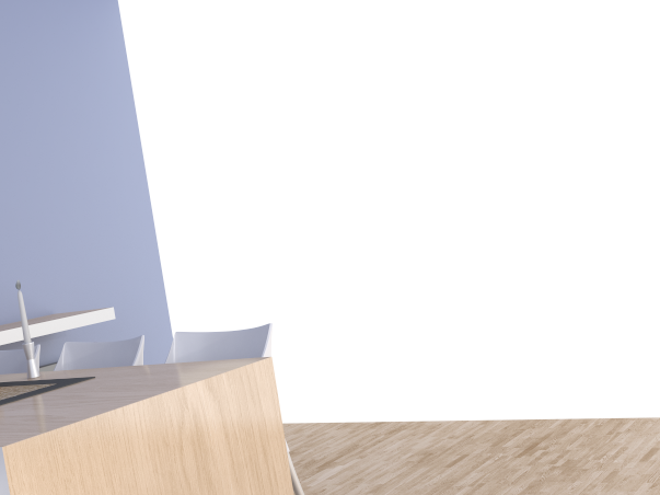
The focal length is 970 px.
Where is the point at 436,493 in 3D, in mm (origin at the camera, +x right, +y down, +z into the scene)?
(408, 947, 3742)

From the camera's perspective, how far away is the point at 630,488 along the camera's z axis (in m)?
3.45

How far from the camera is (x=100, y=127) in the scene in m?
5.65

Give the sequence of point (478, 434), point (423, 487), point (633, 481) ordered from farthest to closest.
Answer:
point (478, 434) > point (423, 487) > point (633, 481)

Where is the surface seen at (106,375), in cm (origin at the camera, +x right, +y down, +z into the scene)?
(-72, 41, 312)

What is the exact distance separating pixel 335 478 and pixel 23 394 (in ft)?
5.52

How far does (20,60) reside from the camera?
17.1 feet

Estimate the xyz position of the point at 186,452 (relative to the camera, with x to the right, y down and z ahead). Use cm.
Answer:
(-38, 55, 258)

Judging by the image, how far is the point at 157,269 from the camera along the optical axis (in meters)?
5.90

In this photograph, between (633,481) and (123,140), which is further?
(123,140)

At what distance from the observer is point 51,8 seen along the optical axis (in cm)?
545

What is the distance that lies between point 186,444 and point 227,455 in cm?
17

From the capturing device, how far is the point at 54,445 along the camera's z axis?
2.22m

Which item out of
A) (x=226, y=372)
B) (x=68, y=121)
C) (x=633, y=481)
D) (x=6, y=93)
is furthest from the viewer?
(x=68, y=121)

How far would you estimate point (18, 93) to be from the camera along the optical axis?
17.0 feet

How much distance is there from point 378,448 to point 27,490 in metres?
2.66

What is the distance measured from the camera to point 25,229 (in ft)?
16.8

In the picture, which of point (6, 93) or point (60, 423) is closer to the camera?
point (60, 423)

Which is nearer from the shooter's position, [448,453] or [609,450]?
[609,450]

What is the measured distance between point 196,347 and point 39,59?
2.61m

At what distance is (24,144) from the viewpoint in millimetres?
5174

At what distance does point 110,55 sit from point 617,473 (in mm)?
3778

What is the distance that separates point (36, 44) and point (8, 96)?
0.39 metres
